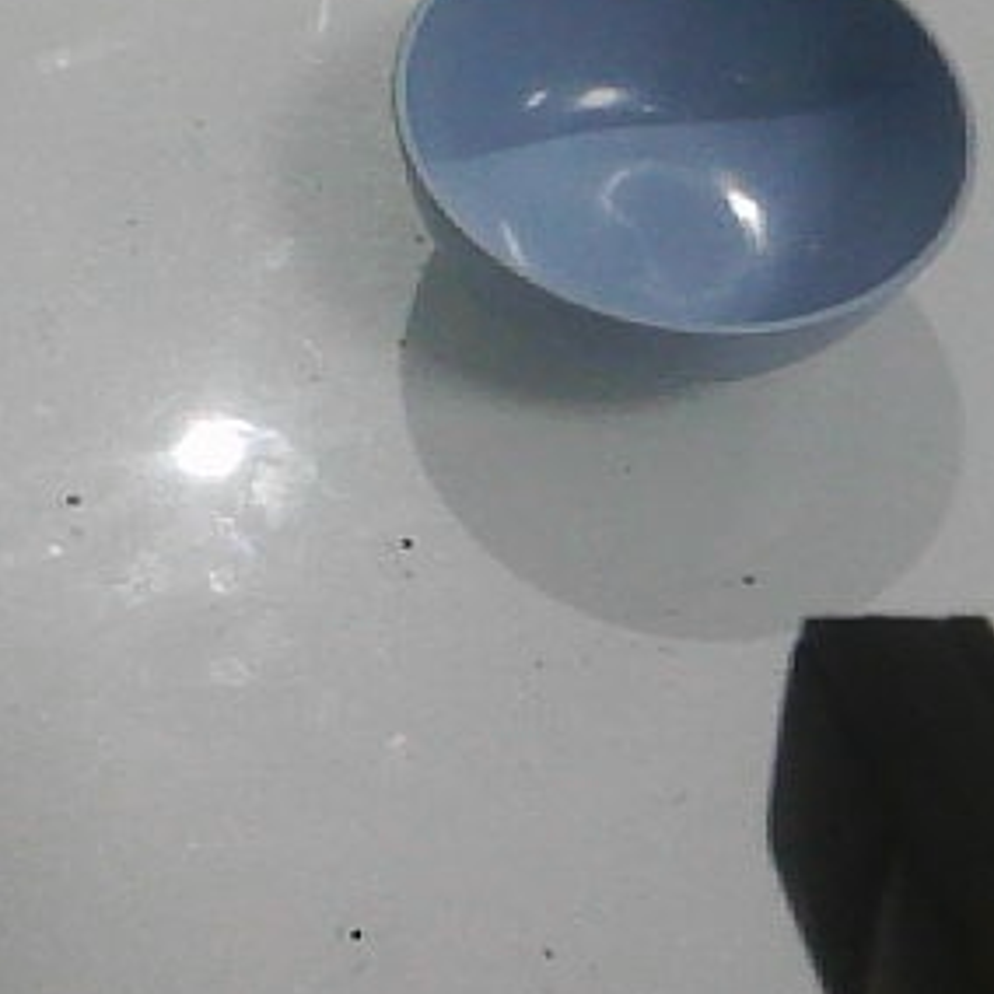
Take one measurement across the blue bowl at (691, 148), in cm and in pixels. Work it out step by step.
Real size ≈ 13.2 cm
Edge pixels: (399, 71), (957, 206)
Apparent size = √((957 - 399)² + (206 - 71)²) = 574 px
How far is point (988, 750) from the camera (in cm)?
9.4
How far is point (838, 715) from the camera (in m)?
0.100
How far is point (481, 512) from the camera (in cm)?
40.1
